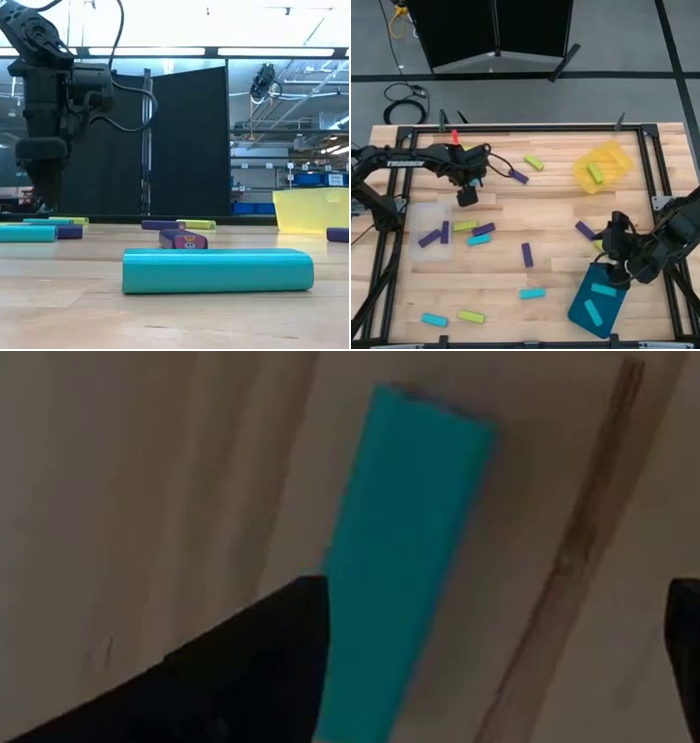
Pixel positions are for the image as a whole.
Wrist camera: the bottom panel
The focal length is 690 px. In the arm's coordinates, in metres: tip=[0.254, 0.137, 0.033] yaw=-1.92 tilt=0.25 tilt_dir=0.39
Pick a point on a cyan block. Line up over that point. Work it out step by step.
Cyan block: pixel (402, 556)
Where the gripper would land: (516, 556)
Offset right in the picture ≈ -0.022 m
Offset up in the picture ≈ 0.003 m
Picture right, in the arm's axes = (cos(yaw), sin(yaw)) = (cos(-1.92), sin(-1.92)) = (-0.342, -0.940)
Picture up, in the arm's axes = (-sin(yaw), cos(yaw)) = (0.940, -0.342)
Move = offset right · picture right + offset up · picture up = -0.022 · (-0.342, -0.940) + 0.003 · (0.940, -0.342) = (0.010, 0.020) m
Goal = tip + move = (0.254, 0.137) + (0.010, 0.020) = (0.264, 0.157) m
Distance to move = √(0.010² + 0.020²) = 0.022 m
Lined up already (within 0.02 m)? 0.022 ≥ 0.02, so no
